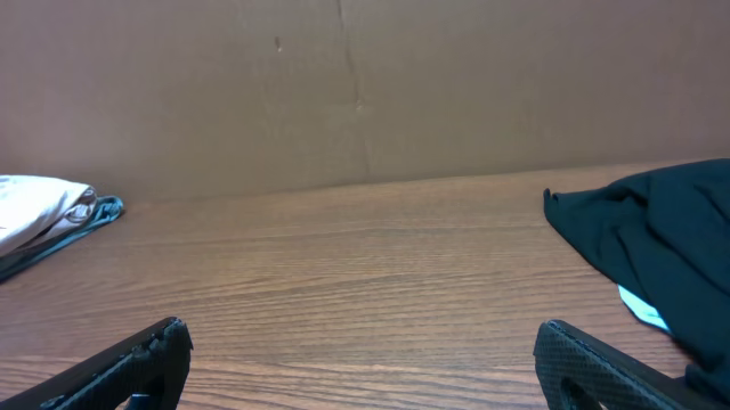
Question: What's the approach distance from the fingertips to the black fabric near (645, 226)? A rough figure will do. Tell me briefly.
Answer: The black fabric near (645, 226): 28 cm.

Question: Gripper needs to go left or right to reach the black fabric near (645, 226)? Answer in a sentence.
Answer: For the black fabric near (645, 226), it's right.

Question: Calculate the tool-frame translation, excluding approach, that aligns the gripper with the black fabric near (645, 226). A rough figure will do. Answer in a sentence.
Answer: Move the gripper 30 cm to the right and 11 cm down.

